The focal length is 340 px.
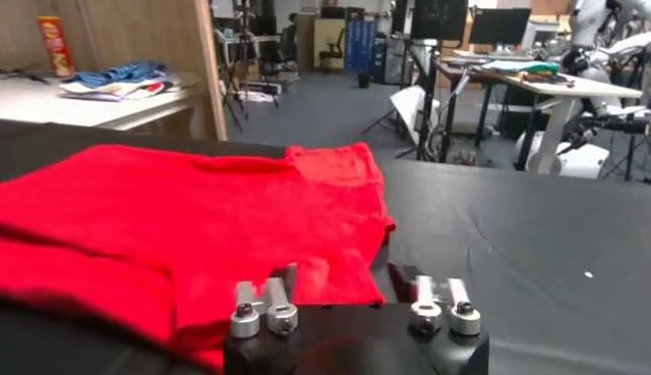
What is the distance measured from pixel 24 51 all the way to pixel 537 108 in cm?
250.0

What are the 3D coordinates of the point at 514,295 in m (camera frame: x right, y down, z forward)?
(0.160, 0.087, 0.286)

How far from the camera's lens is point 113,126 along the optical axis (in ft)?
2.758

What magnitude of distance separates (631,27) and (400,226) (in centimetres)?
276.5

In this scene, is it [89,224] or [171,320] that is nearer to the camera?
[171,320]

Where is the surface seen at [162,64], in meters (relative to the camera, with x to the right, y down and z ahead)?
(-0.564, -0.436, 1.132)

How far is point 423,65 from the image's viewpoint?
134.50 inches

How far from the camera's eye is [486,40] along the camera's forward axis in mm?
3289

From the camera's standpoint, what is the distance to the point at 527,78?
4.547 feet

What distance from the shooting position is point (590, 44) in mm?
2106

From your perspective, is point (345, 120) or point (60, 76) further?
point (345, 120)

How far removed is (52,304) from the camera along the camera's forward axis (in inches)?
10.10

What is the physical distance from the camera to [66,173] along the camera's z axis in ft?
1.447

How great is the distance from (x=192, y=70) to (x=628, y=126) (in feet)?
5.474

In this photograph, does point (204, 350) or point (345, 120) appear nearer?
point (204, 350)

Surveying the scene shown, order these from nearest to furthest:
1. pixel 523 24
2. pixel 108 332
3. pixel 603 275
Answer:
pixel 108 332, pixel 603 275, pixel 523 24

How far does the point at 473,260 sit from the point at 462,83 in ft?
5.916

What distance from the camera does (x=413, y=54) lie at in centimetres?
343.7

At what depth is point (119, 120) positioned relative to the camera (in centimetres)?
85.5

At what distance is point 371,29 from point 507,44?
3649mm

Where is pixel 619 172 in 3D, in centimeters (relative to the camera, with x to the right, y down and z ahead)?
(216.5, -15.2, 245.7)

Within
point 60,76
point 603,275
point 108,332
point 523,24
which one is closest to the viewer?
point 108,332

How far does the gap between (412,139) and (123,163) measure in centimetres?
299.5
